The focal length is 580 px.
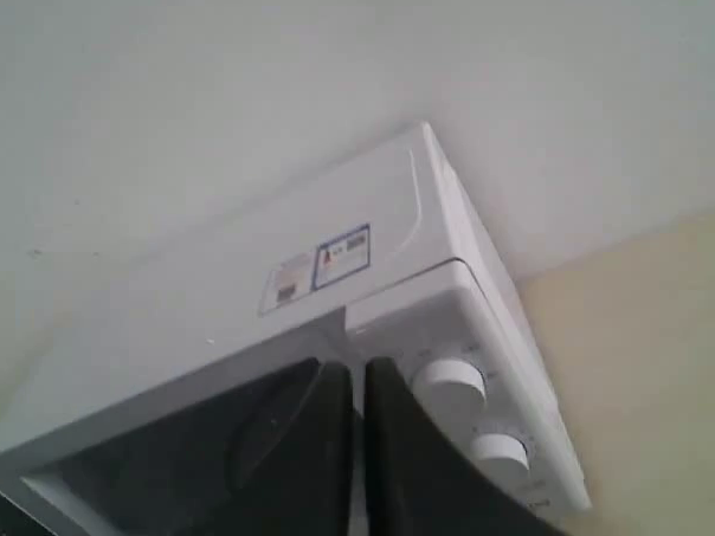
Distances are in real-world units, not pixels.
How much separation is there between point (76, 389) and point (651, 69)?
613 millimetres

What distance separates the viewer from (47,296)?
744 mm

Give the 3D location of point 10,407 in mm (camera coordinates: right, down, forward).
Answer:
(-312, 125, 533)

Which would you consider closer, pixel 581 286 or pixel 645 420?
pixel 645 420

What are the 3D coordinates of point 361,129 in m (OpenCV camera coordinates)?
(0.004, -0.148, 0.619)

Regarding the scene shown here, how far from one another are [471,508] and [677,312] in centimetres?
59.9

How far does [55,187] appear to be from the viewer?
659mm

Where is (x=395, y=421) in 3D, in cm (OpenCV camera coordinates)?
(0.6, 2.4, 9.1)

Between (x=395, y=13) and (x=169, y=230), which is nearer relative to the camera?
(x=395, y=13)

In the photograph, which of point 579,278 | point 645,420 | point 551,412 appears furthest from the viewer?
point 579,278

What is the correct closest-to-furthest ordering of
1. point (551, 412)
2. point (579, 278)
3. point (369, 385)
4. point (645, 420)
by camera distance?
1. point (369, 385)
2. point (551, 412)
3. point (645, 420)
4. point (579, 278)

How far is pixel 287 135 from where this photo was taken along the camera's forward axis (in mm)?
622

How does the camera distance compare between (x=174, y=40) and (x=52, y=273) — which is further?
(x=52, y=273)

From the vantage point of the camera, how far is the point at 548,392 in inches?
18.23

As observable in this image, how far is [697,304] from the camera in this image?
0.581 metres

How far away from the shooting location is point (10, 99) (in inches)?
23.81

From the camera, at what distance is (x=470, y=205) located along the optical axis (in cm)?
60.2

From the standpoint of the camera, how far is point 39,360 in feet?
2.660

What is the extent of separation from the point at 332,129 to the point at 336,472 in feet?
1.866

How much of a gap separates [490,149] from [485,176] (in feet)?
0.107

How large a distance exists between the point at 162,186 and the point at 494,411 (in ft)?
1.476

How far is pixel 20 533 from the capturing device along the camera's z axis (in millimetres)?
484

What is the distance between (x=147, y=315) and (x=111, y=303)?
0.112m
